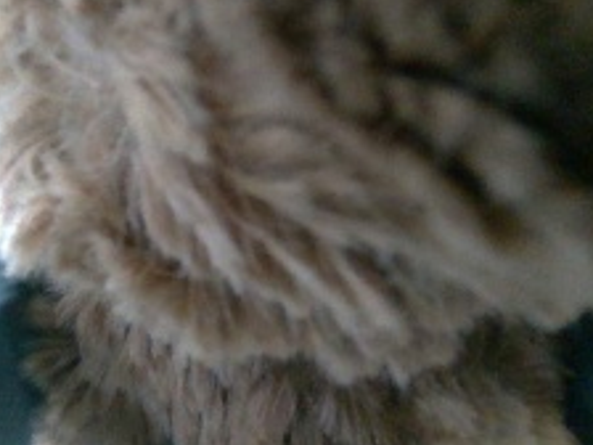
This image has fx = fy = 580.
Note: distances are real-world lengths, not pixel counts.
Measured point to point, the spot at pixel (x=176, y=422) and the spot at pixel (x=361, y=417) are 25 millimetres apart.
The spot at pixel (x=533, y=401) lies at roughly 84 millimetres from the camera.
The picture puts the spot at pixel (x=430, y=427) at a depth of 82 millimetres.
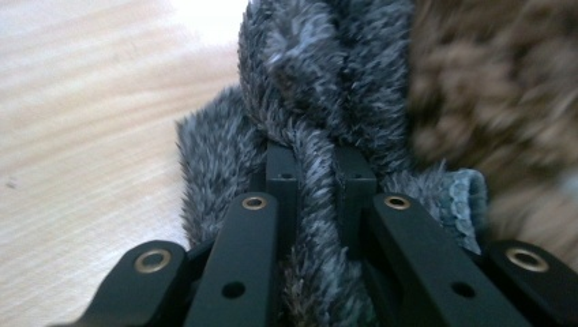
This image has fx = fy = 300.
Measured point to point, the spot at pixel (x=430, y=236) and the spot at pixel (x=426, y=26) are 60 millimetres apart.
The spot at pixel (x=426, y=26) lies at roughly 85 millimetres from the camera.
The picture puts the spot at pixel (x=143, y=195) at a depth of 131 millimetres.
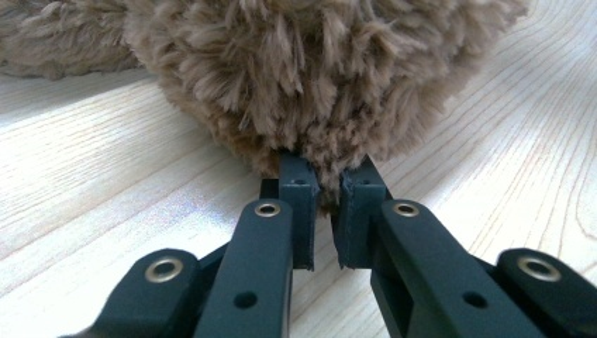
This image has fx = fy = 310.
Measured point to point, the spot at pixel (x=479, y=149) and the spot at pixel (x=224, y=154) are 121 millimetres apart.
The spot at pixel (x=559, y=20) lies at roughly 223 millimetres from the camera.
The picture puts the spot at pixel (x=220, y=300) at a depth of 50 millimetres.
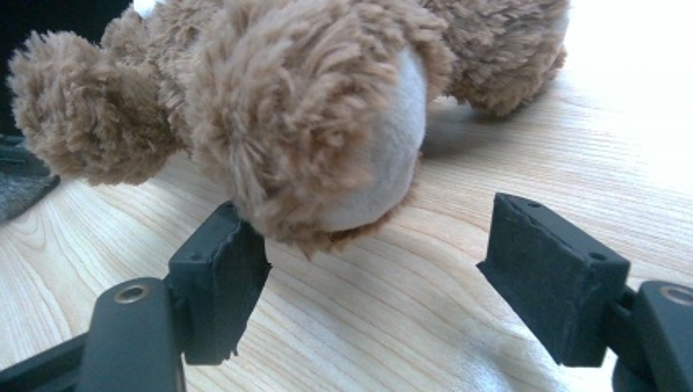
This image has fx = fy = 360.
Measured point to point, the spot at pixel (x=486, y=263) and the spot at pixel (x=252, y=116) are 81 millimetres apart.
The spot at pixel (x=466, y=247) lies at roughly 149 millimetres from the camera.
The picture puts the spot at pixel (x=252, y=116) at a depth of 65 millimetres.
